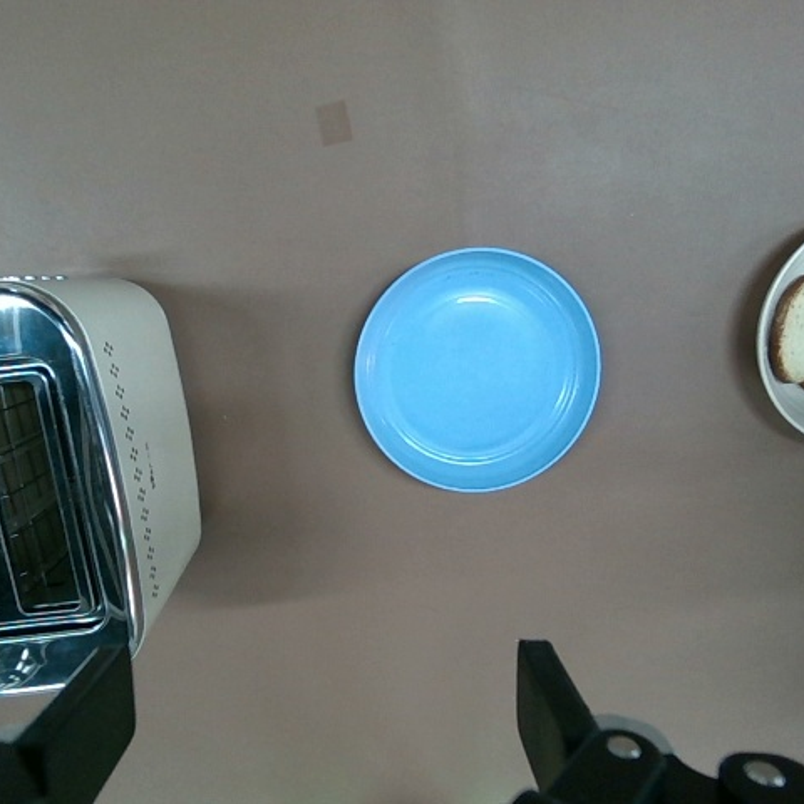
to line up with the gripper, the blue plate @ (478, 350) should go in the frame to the left.
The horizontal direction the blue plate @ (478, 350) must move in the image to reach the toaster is left.
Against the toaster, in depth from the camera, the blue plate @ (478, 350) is farther.
